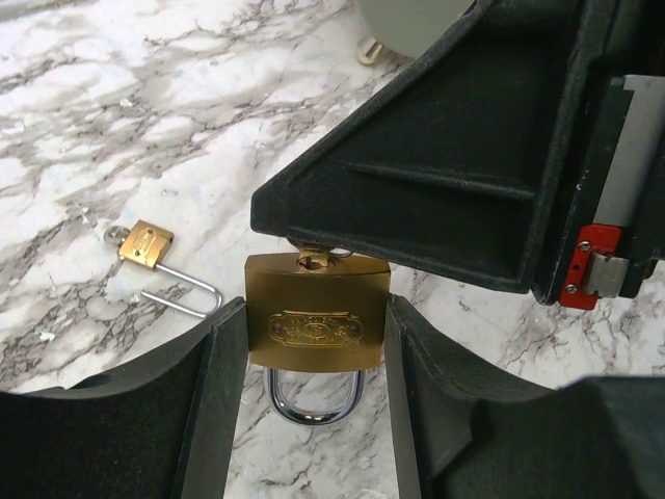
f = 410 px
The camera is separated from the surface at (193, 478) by 0.084 meters.
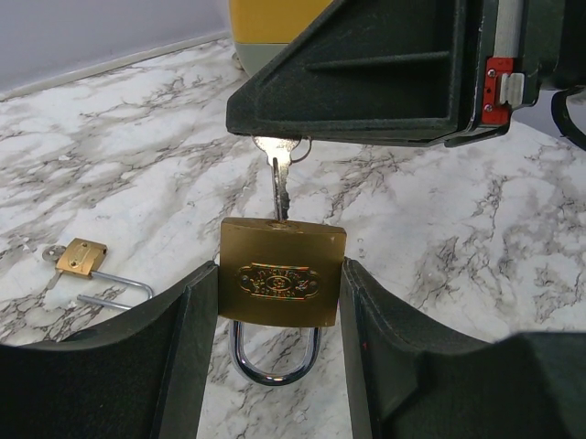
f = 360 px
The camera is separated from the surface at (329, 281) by 0.137 meters.
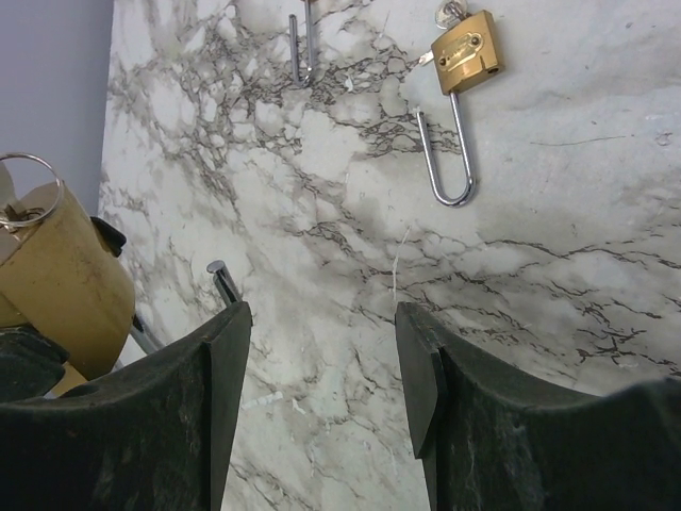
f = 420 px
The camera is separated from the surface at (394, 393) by 0.242 meters.
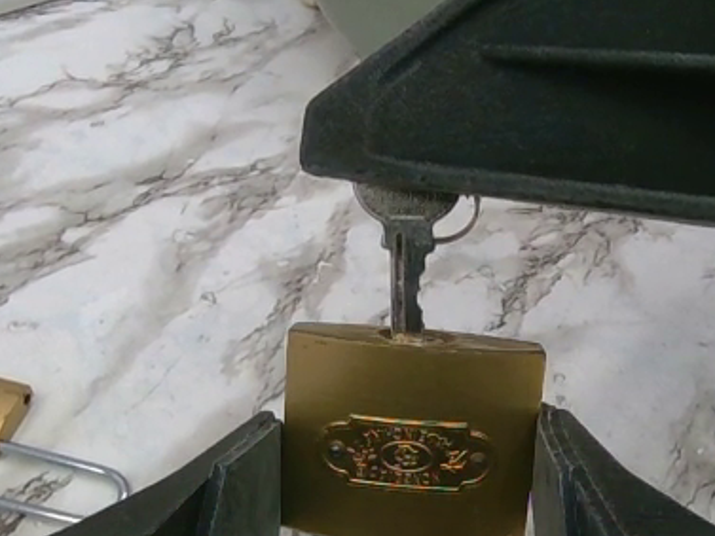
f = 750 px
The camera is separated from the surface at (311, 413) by 0.136 meters.
